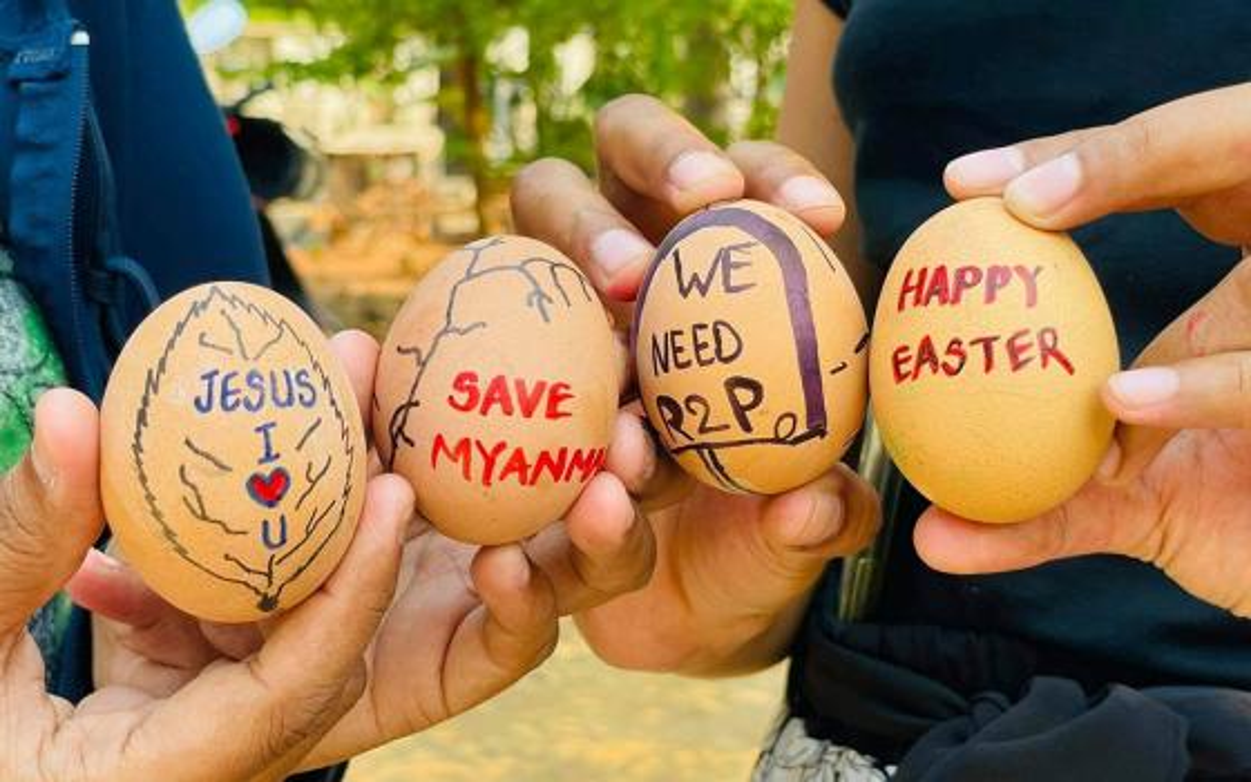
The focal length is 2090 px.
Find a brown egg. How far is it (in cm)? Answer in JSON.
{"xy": [231, 452], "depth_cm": 34.7}
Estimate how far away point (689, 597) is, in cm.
45.7
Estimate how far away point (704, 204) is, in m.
0.40
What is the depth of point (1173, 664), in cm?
40.8
